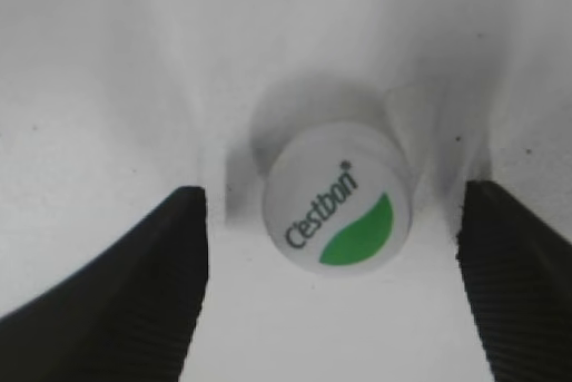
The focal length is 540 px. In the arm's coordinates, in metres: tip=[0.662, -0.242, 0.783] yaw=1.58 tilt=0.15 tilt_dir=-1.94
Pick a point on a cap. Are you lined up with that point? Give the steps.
Cap: at (335, 208)
Going straight down, the gripper lands at: (336, 225)
Error right in the image ≈ 0.001 m
Error up in the image ≈ 0.011 m
Image right, in the arm's axes = (cos(yaw), sin(yaw)) = (cos(1.58), sin(1.58)) = (-0.009, 1.000)
Image up, in the arm's axes = (-sin(yaw), cos(yaw)) = (-1.000, -0.009)
Move = error right · image right + error up · image up = 0.001 · (-0.009, 1.000) + 0.011 · (-1.000, -0.009) = (-0.011, 0.001) m
New position = tip + move = (0.662, -0.242) + (-0.011, 0.001) = (0.651, -0.241) m
Distance to move = √((-0.011)² + 0.001²) = 0.011 m
Lined up (within 0.02 m)? 0.011 < 0.02, so yes
